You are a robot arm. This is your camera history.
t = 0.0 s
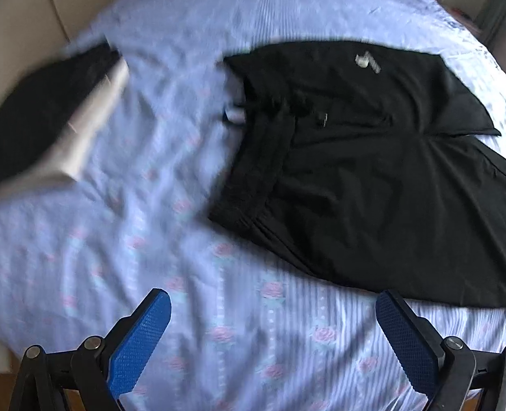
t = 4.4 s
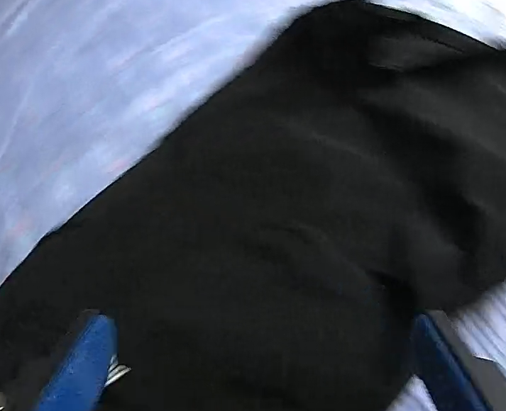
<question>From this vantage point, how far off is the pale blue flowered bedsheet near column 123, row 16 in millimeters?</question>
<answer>About 467 mm.</answer>
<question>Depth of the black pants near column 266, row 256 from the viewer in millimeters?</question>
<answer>267 mm from the camera.</answer>
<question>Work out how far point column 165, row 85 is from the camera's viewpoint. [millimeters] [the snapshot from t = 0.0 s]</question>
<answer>Somewhere near 347 mm.</answer>
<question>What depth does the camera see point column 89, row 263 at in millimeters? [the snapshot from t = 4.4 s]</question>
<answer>The camera is 280 mm from point column 89, row 263.</answer>
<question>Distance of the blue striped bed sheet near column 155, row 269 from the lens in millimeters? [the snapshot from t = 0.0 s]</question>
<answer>About 242 mm.</answer>
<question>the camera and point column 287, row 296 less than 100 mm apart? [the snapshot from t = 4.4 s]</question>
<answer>no</answer>
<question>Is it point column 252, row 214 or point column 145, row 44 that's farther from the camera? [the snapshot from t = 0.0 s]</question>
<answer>point column 145, row 44</answer>
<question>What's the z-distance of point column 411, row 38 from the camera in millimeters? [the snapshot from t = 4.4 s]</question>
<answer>362 mm or so.</answer>
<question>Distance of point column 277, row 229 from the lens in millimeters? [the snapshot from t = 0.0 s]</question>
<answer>Roughly 258 mm.</answer>
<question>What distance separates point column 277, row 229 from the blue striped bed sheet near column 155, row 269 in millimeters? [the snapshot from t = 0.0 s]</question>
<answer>Estimated: 135 mm.</answer>
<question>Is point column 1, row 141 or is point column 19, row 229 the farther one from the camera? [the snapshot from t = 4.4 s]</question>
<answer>That would be point column 1, row 141.</answer>
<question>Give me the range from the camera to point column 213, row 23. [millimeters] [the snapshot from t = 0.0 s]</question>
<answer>I'd say 437 mm.</answer>
